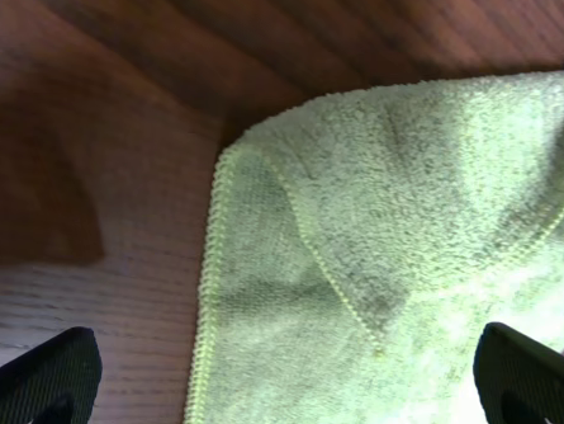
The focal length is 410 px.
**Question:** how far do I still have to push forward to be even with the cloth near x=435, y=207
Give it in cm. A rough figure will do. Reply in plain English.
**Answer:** 8 cm or so.

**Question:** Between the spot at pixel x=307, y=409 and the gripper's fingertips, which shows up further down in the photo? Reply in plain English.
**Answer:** The spot at pixel x=307, y=409 is further down in the photo.

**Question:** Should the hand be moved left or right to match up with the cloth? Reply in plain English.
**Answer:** My answer: right.

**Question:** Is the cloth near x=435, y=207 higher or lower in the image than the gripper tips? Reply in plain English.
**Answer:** The cloth near x=435, y=207 is higher in the image.

